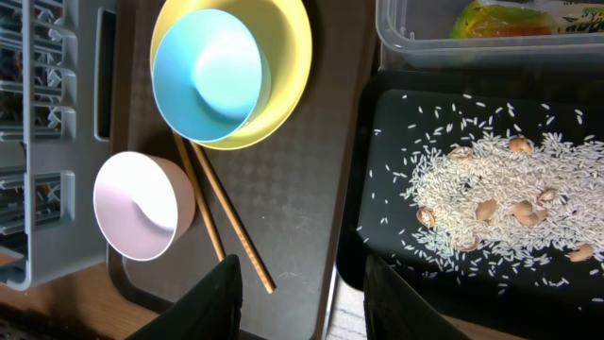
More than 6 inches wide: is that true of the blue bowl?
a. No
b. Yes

a.

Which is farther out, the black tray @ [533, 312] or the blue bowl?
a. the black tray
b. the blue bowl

b.

